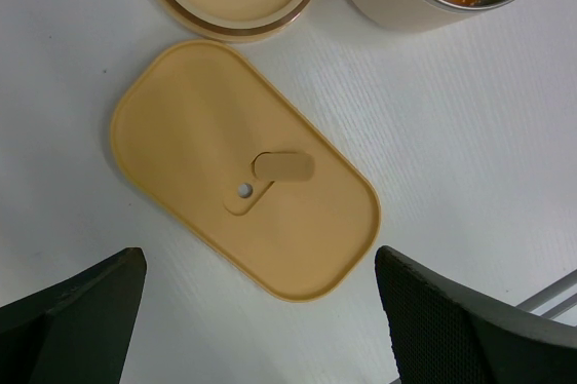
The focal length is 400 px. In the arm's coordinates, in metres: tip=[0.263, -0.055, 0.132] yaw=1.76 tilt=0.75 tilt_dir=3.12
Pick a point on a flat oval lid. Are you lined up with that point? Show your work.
Flat oval lid: pixel (228, 144)
Spot straight below the gripper: (224, 209)
Error right in the image ≈ 0.003 m
Error up in the image ≈ 0.042 m
Image right, in the arm's axes = (cos(yaw), sin(yaw)) = (cos(1.76), sin(1.76)) = (-0.188, 0.982)
Image up, in the arm's axes = (-sin(yaw), cos(yaw)) = (-0.982, -0.188)
Move = error right × image right + error up × image up = 0.003 × (-0.188, 0.982) + 0.042 × (-0.982, -0.188) = (-0.042, -0.005) m
Goal = tip + move = (0.263, -0.055) + (-0.042, -0.005) = (0.221, -0.060) m
Distance to move = √((-0.042)² + (-0.005)²) = 0.042 m
Lined up (within 0.02 m)? 0.042 ≥ 0.02, so no
